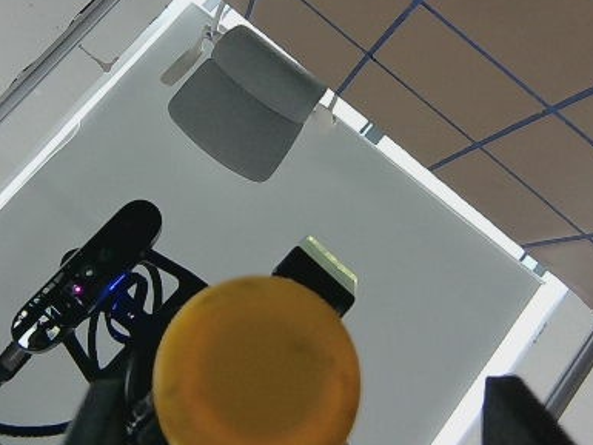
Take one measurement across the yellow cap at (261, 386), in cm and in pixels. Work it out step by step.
Actual span: about 4.3 cm
Endpoints: (153, 386), (359, 386)
Span in the image = 359 - 153 = 206 px
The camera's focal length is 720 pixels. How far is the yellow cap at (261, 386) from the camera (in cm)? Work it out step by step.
Depth = focal length * actual span / span in the image = 720 * 4.3 / 206 = 15.0 cm
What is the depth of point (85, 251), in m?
0.339
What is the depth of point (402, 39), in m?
1.109
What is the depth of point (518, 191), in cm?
126.0
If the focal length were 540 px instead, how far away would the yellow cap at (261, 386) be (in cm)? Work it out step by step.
Depth = focal length * actual span / span in the image = 540 * 4.3 / 206 = 11.3 cm
